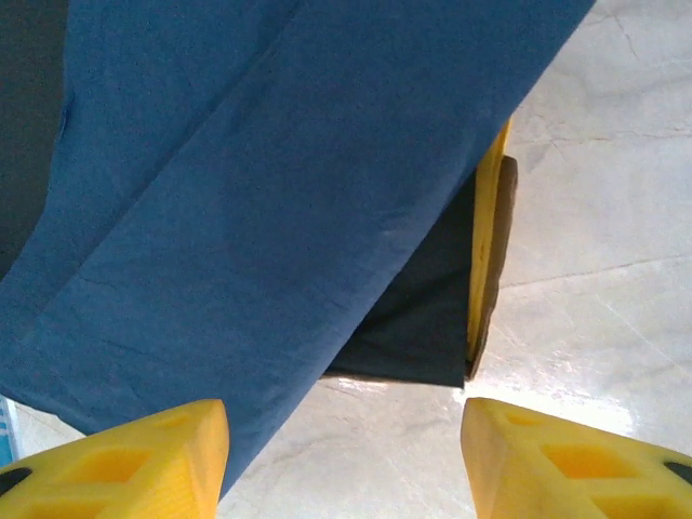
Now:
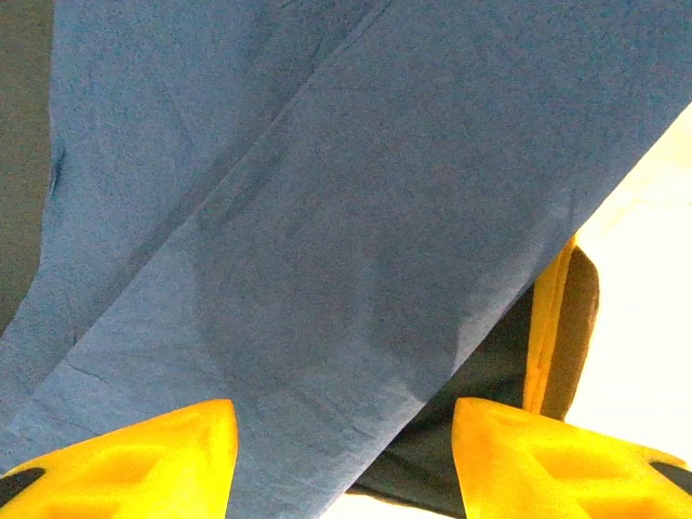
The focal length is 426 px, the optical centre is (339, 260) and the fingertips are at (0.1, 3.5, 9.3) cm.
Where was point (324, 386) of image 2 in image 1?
[307, 270]
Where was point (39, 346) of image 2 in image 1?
[47, 271]
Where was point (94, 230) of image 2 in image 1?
[100, 167]
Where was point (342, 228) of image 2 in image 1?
[320, 136]
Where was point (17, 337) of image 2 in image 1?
[24, 270]
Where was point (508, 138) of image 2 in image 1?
[445, 56]
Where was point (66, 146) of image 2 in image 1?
[77, 93]
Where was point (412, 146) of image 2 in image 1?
[374, 67]
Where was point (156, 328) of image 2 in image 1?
[161, 236]
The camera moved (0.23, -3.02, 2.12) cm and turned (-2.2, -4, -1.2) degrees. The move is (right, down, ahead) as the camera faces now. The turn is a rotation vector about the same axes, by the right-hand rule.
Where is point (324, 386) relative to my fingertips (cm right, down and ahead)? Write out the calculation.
In image 1: (307, 270)
Lens distortion: small
Without the rotation = (307, 270) rotated by (2.2, 4, 1.2) degrees = (337, 253)
Disparity in y = 253 - 386 = -133 px
Pixels from centre = 253 - 260 = -7 px
Depth = (focal length · move down - pixels from centre · move ahead) / disparity = (426 · (-3.02) - (-7) · 2.12) / (-133) = (-1286.52 - (-14.84)) / (-133) = -1271.68 / (-133) = 9.6 cm
Right of the camera = (x - centre x) · depth / focal length = (324 - 339) · 9.6 / 426 = -0.3 cm
Down from the camera = (y - centre y) · depth / focal length = (386 - 260) · 9.6 / 426 = 2.8 cm
Offset = (right, down, depth) - fingertips = (-0.3, 2.8, 9.6) - (0.1, 3.5, 9.3) = (-0.4, -0.7, 0.3) cm
If I closed now, would that point be between the fingertips? maybe
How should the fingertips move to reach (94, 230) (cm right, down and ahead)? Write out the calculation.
In image 1: (100, 167)
Lens distortion: small
Without the rotation = (100, 167) rotated by (2.2, 4, 1.2) degrees = (138, 149)
Disparity in y = 149 - 230 = -81 px
Pixels from centre = 149 - 260 = -111 px
Depth = (focal length · move down - pixels from centre · move ahead) / disparity = (426 · (-3.02) - (-111) · 2.12) / (-81) = (-1286.52 - (-235.32)) / (-81) = -1051.2 / (-81) = 13.0 cm
Right of the camera = (x - centre x) · depth / focal length = (94 - 339) · 13.0 / 426 = -7.5 cm
Down from the camera = (y - centre y) · depth / focal length = (230 - 260) · 13.0 / 426 = -0.9 cm
Offset = (right, down, depth) - fingertips = (-7.5, -0.9, 13.0) - (0.1, 3.5, 9.3) = (-7.6, -4.4, 3.7) cm
If I closed now, would that point be between the fingertips? no
